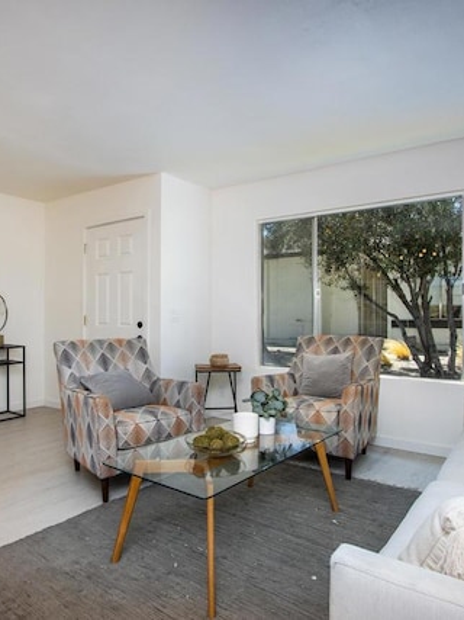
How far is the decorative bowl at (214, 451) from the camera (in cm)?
226.0
